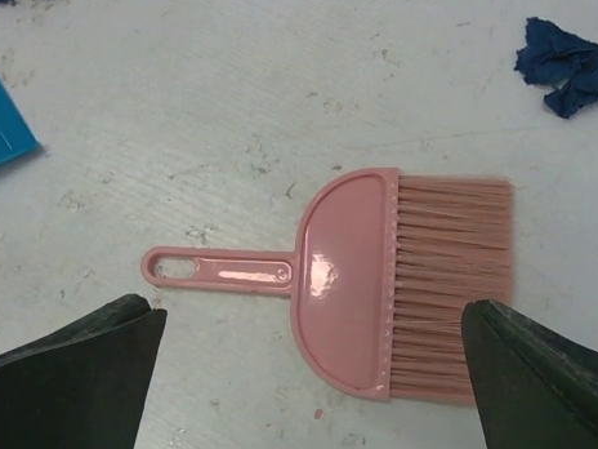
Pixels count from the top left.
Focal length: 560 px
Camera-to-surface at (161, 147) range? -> roughly 316 mm
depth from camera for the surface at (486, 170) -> roughly 307 mm
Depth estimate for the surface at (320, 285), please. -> roughly 292 mm
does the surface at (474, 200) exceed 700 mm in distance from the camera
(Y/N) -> N
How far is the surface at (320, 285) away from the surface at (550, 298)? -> roughly 122 mm
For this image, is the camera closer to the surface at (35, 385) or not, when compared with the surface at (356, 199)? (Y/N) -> Y
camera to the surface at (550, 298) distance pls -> roughly 289 mm
